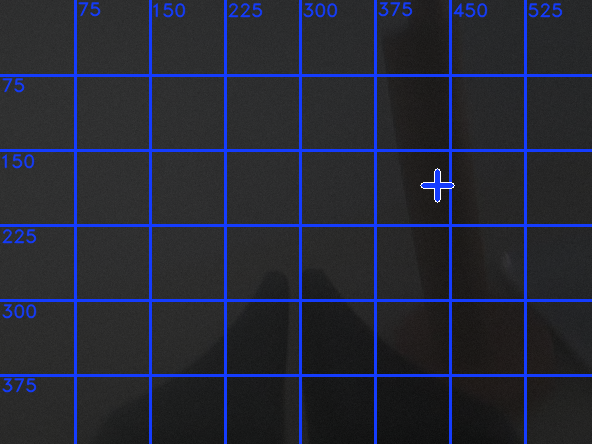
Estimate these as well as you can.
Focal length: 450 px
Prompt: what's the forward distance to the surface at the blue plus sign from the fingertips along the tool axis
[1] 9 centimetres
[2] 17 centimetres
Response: 2

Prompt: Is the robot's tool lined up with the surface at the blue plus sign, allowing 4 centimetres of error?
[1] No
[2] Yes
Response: 1

